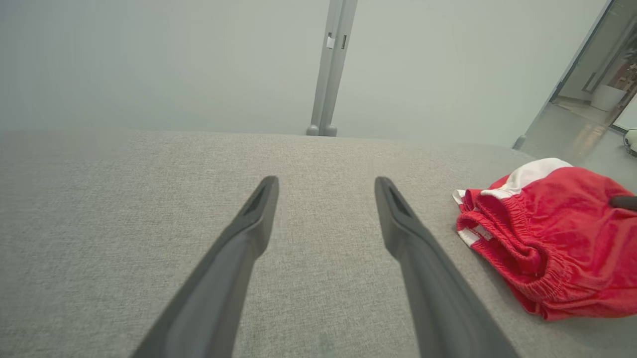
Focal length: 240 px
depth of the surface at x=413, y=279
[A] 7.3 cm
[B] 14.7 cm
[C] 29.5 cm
[A]
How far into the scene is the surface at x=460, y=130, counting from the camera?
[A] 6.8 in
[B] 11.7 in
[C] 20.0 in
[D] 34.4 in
[D]
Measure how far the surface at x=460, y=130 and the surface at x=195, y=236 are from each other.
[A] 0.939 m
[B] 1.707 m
[A]
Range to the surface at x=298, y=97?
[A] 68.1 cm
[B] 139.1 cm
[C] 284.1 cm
[A]
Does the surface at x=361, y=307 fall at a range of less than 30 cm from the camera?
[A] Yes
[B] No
[A]
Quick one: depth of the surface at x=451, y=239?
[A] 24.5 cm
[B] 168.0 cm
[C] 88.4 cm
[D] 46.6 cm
[A]
